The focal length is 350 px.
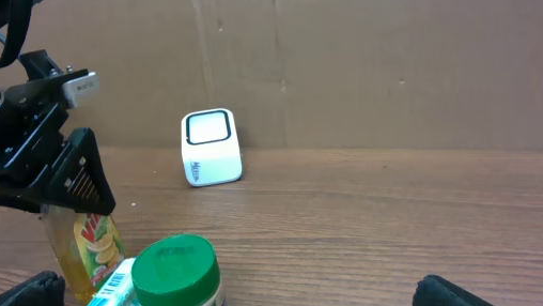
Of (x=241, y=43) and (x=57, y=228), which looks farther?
(x=241, y=43)

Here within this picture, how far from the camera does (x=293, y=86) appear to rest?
2.005ft

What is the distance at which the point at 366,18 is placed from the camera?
539 mm

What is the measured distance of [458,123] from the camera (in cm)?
56.5

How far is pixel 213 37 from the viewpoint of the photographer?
61.3 centimetres

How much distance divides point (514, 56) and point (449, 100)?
9.7cm

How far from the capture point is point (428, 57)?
53.8cm

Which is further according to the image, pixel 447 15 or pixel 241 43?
pixel 241 43

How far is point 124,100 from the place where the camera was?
72.0 centimetres

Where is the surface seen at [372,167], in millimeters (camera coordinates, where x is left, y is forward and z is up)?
(-157, 553, -23)

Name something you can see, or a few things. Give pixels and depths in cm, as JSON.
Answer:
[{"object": "yellow bottle", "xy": [91, 254], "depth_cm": 29.7}]

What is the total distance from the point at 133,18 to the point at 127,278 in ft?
1.695

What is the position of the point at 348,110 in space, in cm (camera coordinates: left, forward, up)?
(-13.1, 60.2, 7.1)

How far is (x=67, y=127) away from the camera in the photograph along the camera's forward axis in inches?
31.36

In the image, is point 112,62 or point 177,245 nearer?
point 177,245

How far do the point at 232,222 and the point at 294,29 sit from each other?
0.328m

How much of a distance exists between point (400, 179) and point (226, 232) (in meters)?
0.262

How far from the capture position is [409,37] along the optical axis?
534 mm
